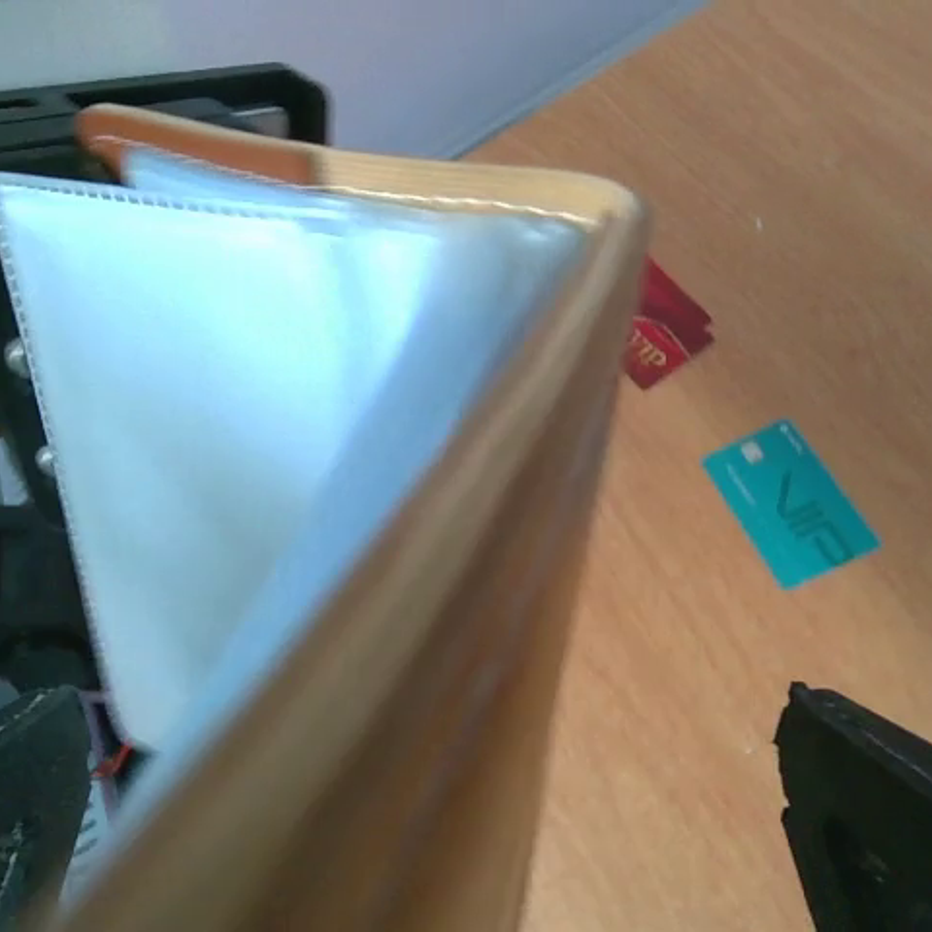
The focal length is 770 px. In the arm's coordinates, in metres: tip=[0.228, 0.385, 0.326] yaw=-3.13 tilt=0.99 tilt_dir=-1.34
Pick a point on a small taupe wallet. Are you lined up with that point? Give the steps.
Small taupe wallet: pixel (325, 367)
Going straight down, the gripper lands at: (643, 838)
Offset right in the picture ~ -0.004 m
Offset up in the picture ~ 0.036 m
Picture right, in the arm's axes = (cos(yaw), sin(yaw)) = (cos(-3.13), sin(-3.13)) = (-1.000, -0.012)
Picture up, in the arm's axes = (-sin(yaw), cos(yaw)) = (0.012, -1.000)
Move = offset right * picture right + offset up * picture up = -0.004 * (-1.000, -0.012) + 0.036 * (0.012, -1.000) = (0.004, -0.036) m
New position = tip + move = (0.228, 0.385) + (0.004, -0.036) = (0.232, 0.349) m
Distance to move = sqrt(0.004**2 + (-0.036)**2) = 0.036 m
Lined up (within 0.02 m)? 0.036 >= 0.02, so no
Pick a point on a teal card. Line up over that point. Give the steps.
Teal card: pixel (795, 513)
Going straight down, the gripper lands at: (643, 838)
Offset right in the picture ~ 0.097 m
Offset up in the picture ~ 0.152 m
Picture right, in the arm's axes = (cos(yaw), sin(yaw)) = (cos(-3.13), sin(-3.13)) = (-1.000, -0.012)
Picture up, in the arm's axes = (-sin(yaw), cos(yaw)) = (0.012, -1.000)
Move = offset right * picture right + offset up * picture up = 0.097 * (-1.000, -0.012) + 0.152 * (0.012, -1.000) = (-0.095, -0.153) m
New position = tip + move = (0.228, 0.385) + (-0.095, -0.153) = (0.133, 0.232) m
Distance to move = sqrt((-0.095)**2 + (-0.153)**2) = 0.180 m
Lined up already (within 0.02 m)? 0.180 >= 0.02, so no
